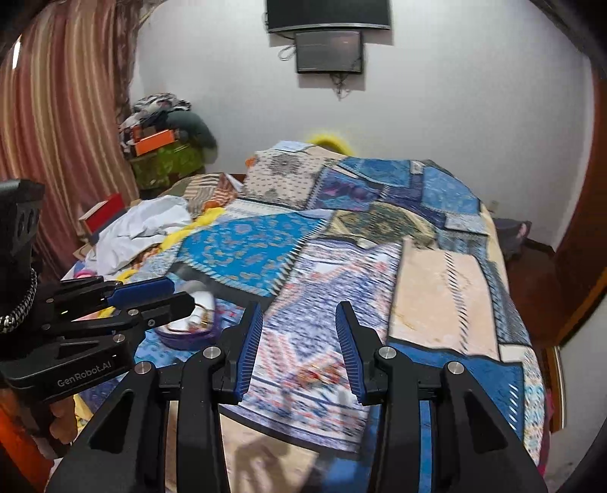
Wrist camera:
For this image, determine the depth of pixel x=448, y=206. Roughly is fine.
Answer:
About 584 millimeters
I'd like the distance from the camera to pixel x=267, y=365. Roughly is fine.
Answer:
About 211 millimeters
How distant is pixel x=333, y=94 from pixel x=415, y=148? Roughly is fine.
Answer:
About 613 millimeters
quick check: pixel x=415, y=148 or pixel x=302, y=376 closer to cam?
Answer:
Pixel x=302, y=376
